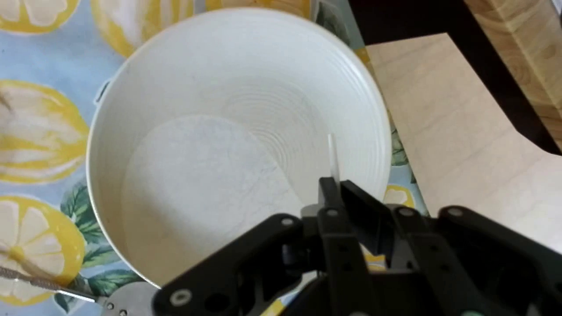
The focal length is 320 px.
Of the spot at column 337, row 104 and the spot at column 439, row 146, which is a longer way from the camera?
the spot at column 439, row 146
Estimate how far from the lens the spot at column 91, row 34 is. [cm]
approximately 20.9 cm
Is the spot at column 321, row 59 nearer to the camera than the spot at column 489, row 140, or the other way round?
the spot at column 321, row 59
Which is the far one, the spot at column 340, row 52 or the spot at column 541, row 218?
the spot at column 541, row 218
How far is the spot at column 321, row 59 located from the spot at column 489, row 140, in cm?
approximately 136.8 cm
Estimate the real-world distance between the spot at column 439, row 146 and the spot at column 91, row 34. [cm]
approximately 129.5 cm
